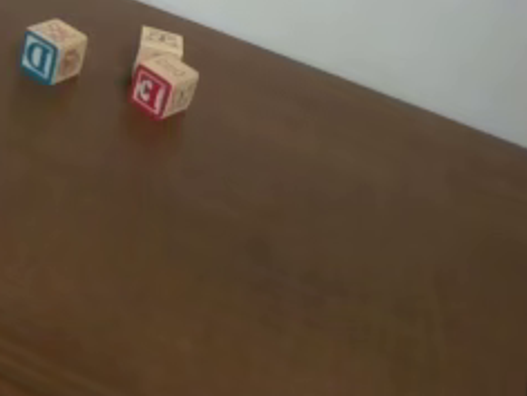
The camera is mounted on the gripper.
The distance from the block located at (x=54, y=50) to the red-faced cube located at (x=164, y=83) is 2.9 in.
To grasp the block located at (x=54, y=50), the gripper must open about 1.6 in.
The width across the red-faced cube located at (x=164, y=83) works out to 1.6 in.
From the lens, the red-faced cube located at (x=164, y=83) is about 18.5 in away.
